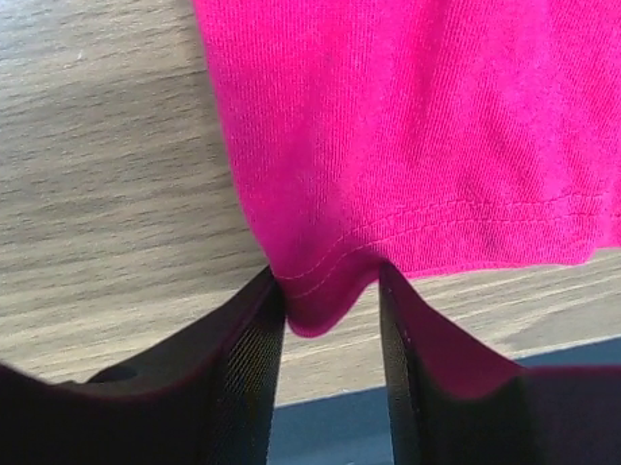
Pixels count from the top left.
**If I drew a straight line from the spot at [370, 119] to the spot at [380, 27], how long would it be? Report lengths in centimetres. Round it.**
2 cm.

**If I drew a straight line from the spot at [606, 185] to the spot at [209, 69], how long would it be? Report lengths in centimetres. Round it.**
11 cm.

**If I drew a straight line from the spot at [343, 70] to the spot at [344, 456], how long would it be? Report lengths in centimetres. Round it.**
19 cm.

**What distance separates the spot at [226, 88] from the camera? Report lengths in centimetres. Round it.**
11 cm.

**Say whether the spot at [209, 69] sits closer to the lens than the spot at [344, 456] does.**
Yes.

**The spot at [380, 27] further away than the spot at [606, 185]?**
No.

